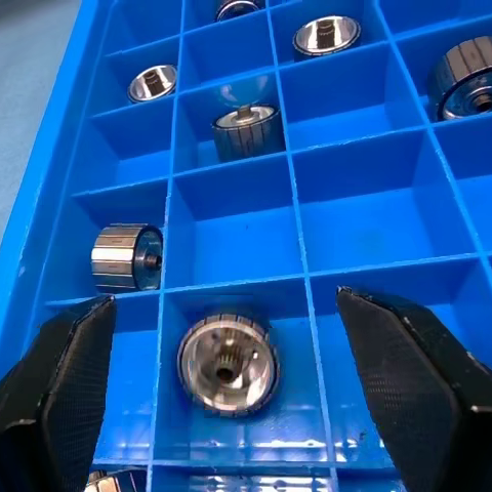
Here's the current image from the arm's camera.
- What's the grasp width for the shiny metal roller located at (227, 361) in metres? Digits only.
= 0.036
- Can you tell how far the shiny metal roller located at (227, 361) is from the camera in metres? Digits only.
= 0.144
